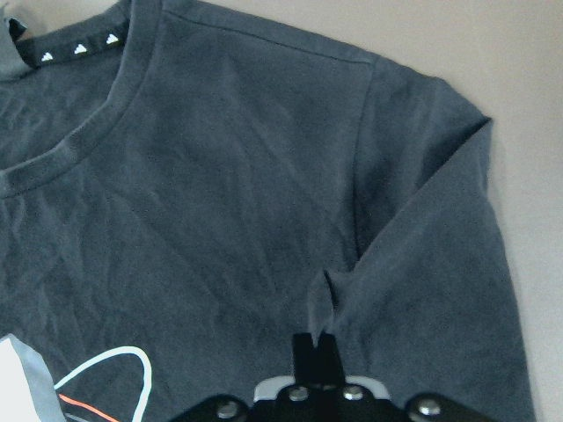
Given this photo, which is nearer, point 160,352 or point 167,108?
point 160,352

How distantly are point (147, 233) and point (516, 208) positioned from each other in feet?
0.666

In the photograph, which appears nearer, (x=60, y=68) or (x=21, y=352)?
(x=21, y=352)

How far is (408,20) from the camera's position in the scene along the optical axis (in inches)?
10.19

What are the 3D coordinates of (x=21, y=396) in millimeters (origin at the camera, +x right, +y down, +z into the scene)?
(-140, 100, 216)

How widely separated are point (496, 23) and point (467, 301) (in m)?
0.173

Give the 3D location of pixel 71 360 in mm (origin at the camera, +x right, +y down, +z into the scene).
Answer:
(-115, 82, 221)

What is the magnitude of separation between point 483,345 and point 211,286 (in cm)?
14.3

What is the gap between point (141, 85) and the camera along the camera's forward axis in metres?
0.247

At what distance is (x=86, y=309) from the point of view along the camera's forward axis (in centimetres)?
22.5

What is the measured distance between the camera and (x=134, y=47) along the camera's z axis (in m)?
0.247

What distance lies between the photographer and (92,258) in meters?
0.232

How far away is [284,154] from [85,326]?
0.147 meters

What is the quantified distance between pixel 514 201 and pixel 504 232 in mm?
18

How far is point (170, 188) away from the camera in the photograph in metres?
0.238

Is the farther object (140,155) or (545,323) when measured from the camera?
(140,155)

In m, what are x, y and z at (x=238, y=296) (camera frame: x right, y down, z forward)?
(-0.024, 0.047, 0.220)

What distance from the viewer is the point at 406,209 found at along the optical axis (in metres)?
0.207

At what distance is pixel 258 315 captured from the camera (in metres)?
0.214

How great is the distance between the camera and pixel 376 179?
0.228 metres

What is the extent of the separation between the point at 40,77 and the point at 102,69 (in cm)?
3.9
